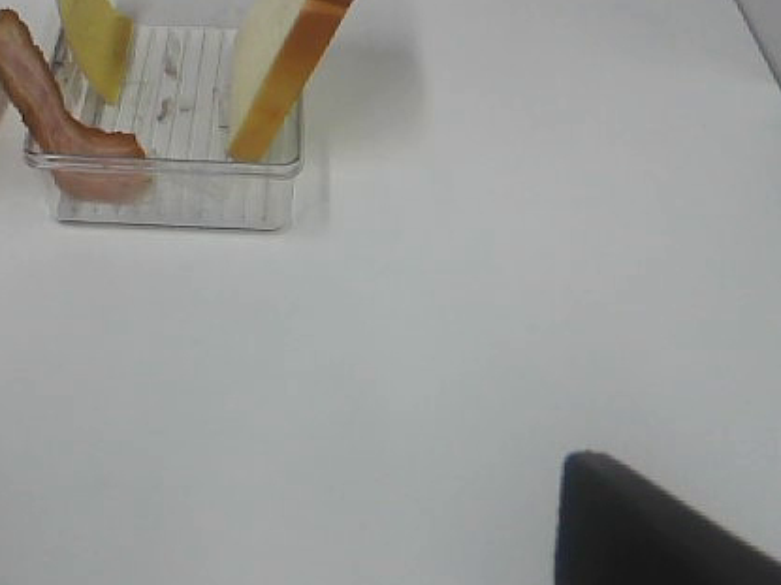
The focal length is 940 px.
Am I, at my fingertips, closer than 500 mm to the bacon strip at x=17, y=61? Yes
